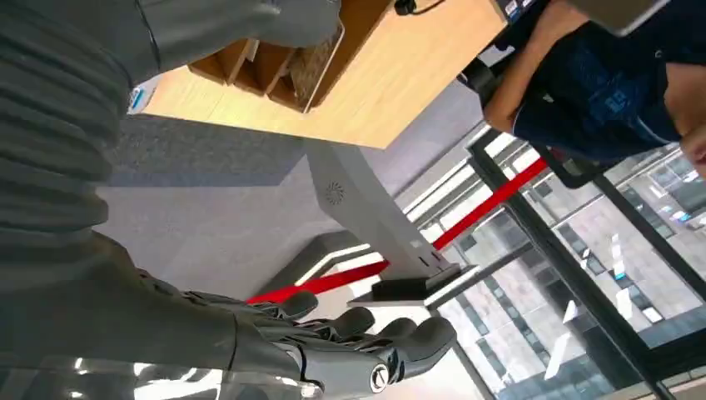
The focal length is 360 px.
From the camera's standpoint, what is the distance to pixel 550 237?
3100 mm

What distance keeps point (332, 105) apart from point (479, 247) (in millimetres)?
3250

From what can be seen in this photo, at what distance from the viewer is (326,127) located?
560mm

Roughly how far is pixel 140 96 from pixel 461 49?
460mm

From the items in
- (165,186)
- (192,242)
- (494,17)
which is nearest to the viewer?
(494,17)

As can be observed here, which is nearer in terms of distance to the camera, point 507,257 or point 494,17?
point 494,17

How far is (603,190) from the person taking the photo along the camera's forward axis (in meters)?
2.847

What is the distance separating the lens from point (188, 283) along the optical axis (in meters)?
3.067

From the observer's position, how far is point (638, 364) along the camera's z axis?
8.470ft

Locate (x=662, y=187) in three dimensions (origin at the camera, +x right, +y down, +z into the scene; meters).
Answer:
(2.534, -0.131, 2.933)

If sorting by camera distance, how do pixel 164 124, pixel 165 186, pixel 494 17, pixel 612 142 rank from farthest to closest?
pixel 165 186 → pixel 164 124 → pixel 612 142 → pixel 494 17

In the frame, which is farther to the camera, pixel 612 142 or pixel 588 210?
pixel 588 210

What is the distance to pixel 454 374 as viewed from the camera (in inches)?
136.69

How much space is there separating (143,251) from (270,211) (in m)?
0.883

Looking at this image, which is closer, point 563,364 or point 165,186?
point 165,186

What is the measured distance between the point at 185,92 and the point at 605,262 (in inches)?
140.81

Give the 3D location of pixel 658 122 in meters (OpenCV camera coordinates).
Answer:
(0.654, -0.172, 0.766)

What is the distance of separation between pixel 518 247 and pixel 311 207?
193.5cm

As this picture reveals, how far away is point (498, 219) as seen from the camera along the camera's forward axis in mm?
3393

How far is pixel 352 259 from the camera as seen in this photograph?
3.521 meters

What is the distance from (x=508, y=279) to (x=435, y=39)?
331.0 cm

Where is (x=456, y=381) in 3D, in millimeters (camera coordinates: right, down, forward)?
(977, 1705, 3424)

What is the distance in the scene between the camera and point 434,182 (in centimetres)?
336.5
